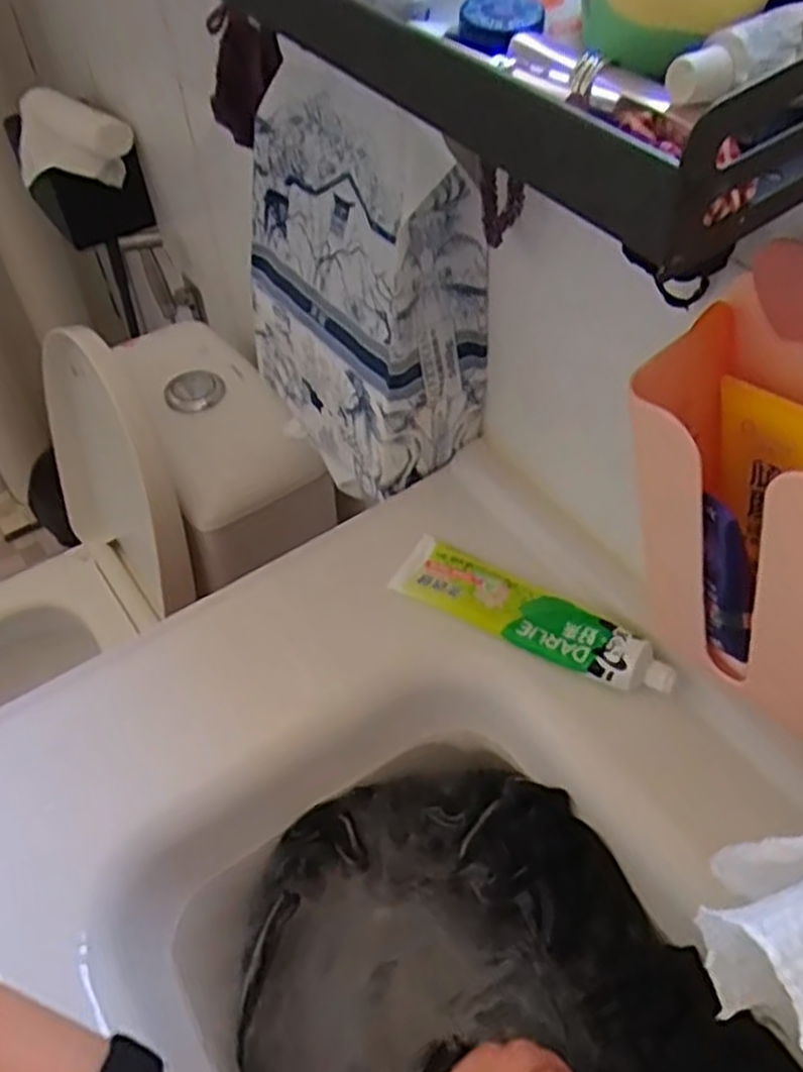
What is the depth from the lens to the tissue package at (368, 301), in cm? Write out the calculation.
Edge pixels: (371, 92), (368, 505)
Physical size parallel to the image plane ≈ 32.3 cm
Size in pixels = √((371 − 368)² + (505 − 92)²) = 413 px
Focal length ≈ 800 px
Distance from the camera = focal length × physical size / size in pixels = 800 × 32.3 / 413 = 62.6 cm
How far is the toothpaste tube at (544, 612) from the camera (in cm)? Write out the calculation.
Edge pixels: (406, 559), (673, 684)
Physical size parallel to the image plane ≈ 20.7 cm
Size in pixels = √((673 − 406)² + (684 − 559)²) = 295 px
Distance from the camera = focal length × physical size / size in pixels = 800 × 20.7 / 295 = 56.1 cm
